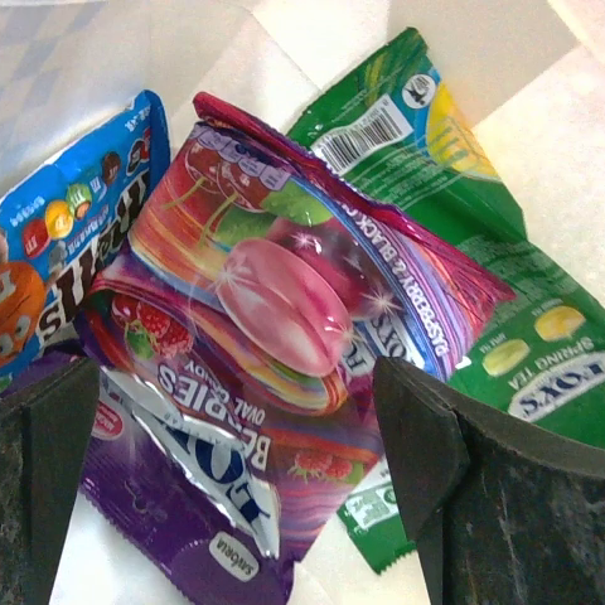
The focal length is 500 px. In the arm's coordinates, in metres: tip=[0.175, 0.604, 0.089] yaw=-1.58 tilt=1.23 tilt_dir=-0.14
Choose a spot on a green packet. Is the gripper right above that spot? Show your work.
Green packet: pixel (551, 362)
Where the gripper would land: (214, 379)
Gap right in the picture ≈ 0.132 m
Gap up in the picture ≈ 0.010 m
Picture right, in the arm's axes = (cos(yaw), sin(yaw)) = (cos(-1.58), sin(-1.58)) = (-0.009, -1.000)
Picture up, in the arm's axes = (-sin(yaw), cos(yaw)) = (1.000, -0.009)
Move = gap right · picture right + gap up · picture up = 0.132 · (-0.009, -1.000) + 0.010 · (1.000, -0.009) = (0.009, -0.132) m
Target = tip + move = (0.175, 0.604) + (0.009, -0.132) = (0.184, 0.472) m
Distance to move = √(0.009² + (-0.132)²) = 0.132 m
Lined up (within 0.02 m)? 0.132 ≥ 0.02, so no
